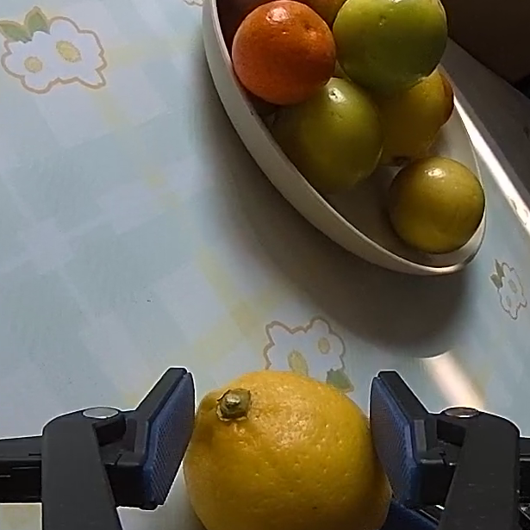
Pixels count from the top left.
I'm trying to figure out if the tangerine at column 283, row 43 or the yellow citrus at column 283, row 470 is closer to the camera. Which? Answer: The yellow citrus.
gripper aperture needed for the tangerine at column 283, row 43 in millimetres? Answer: 42 mm.
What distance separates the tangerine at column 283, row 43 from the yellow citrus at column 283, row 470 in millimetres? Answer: 167 mm.
